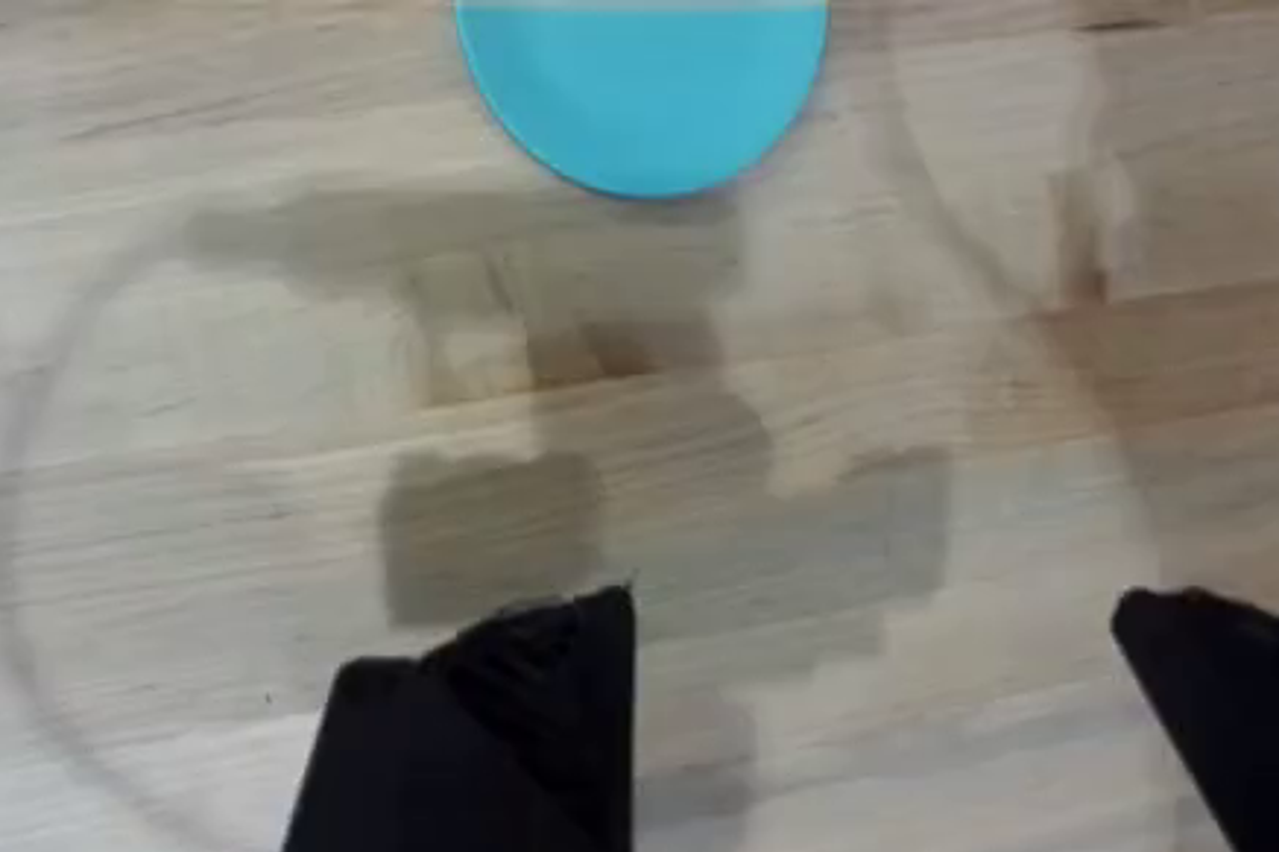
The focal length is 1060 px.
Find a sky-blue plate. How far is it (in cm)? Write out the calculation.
Pixel: (642, 83)
Endpoints: (481, 99), (806, 99)
Size in the image = 806 − 481 = 325 px
Actual size ≈ 10.1 cm
Distance = focal length × actual size ÷ size in the image = 1060 × 10.1 ÷ 325 = 32.9 cm
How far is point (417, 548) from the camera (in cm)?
34.6
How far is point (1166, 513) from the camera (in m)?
0.39
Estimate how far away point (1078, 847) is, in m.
0.41
